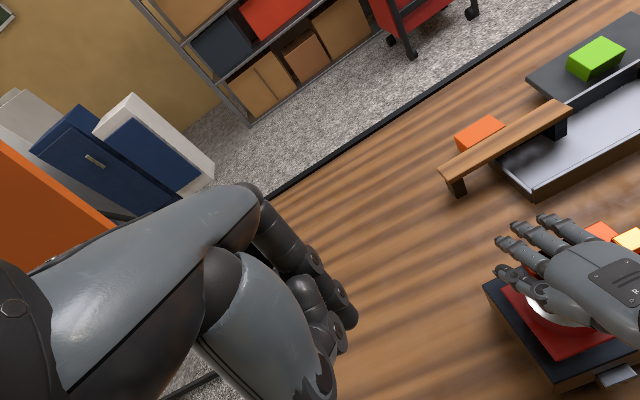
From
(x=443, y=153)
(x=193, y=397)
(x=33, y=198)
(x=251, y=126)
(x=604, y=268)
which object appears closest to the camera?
(x=604, y=268)

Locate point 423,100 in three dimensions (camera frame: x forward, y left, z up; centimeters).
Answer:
(86.0, -29.6, 28.5)

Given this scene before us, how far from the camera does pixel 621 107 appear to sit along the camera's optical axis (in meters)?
0.549

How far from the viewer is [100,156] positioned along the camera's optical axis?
2787mm

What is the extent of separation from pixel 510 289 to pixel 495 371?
0.133 m

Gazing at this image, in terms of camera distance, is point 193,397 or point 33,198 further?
point 193,397

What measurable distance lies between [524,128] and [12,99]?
4177mm

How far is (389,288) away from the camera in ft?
1.938

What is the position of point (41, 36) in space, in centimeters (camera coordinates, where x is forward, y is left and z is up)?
(375.3, 347.5, 204.0)

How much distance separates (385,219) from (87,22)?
192.73 inches

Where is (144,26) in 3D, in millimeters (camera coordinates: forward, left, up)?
(3921, 2288, 2262)

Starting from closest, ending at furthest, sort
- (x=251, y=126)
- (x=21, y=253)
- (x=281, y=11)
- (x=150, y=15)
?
(x=21, y=253)
(x=150, y=15)
(x=281, y=11)
(x=251, y=126)

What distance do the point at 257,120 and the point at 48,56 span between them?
2.971 m

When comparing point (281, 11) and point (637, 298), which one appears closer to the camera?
point (637, 298)

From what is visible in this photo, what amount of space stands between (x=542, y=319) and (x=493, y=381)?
152mm

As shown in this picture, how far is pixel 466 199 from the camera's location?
61.4 centimetres

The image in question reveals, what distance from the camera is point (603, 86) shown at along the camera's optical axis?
562 millimetres

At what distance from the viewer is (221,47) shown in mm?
2975

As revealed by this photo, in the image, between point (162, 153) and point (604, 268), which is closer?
point (604, 268)

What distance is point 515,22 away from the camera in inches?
85.22

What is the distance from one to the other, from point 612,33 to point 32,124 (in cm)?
415.0

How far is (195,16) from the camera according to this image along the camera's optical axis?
110.24 inches

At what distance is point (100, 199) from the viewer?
336.0 cm
